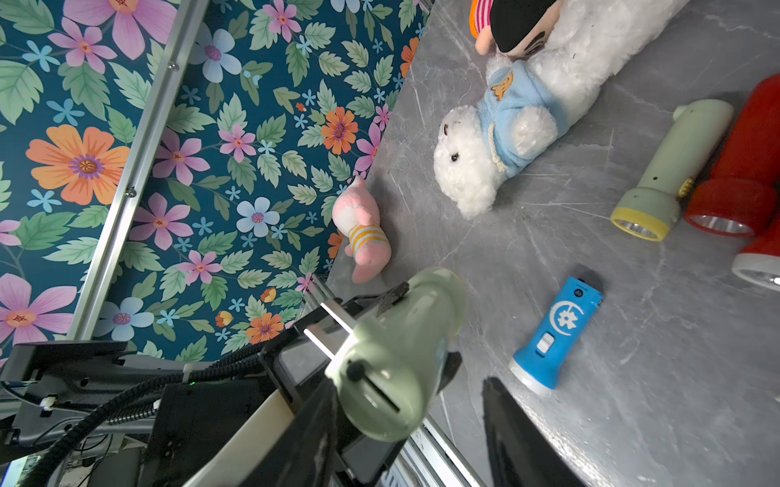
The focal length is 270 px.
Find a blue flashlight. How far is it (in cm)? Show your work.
Position in the image: (537, 360)
Opposite edges: (526, 385), (582, 282)
Apparent size = sqrt((582 - 526)^2 + (385 - 282)^2) = 117 px
Actual size ≈ 11.3 cm
Depth = focal length * actual size / apparent size = 270 * 11.3 / 117 = 26.1 cm
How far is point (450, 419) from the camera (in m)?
0.373
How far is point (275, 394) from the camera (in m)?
0.170
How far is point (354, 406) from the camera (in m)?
0.096
